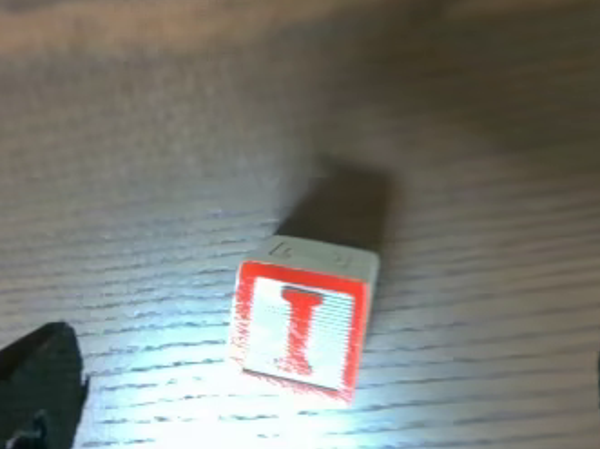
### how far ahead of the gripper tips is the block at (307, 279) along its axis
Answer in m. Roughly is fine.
0.04

